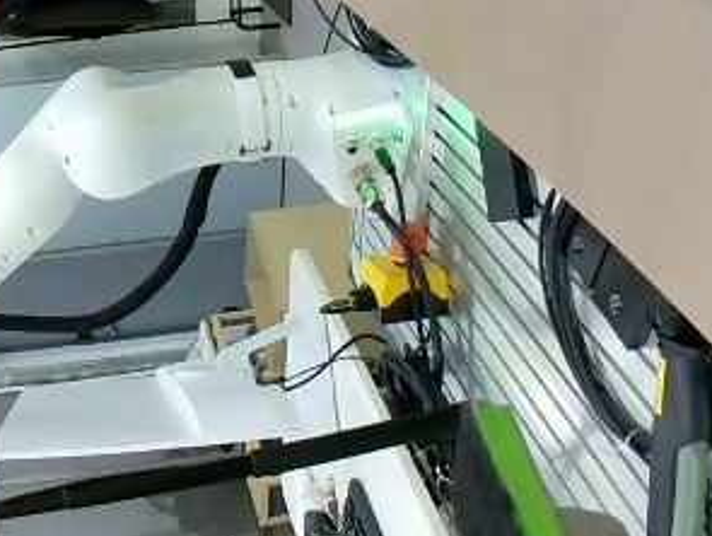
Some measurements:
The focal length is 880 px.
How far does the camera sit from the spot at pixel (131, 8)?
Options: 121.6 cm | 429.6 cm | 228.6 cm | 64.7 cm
429.6 cm
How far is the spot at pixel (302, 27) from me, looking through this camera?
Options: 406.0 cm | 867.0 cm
406.0 cm
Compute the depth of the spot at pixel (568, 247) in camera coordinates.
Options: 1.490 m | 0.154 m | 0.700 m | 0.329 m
0.700 m
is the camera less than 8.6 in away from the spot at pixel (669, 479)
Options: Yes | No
No
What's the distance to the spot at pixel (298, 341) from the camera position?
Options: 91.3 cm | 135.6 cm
135.6 cm
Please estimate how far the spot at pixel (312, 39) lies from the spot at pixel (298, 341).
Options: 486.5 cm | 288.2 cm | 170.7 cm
288.2 cm
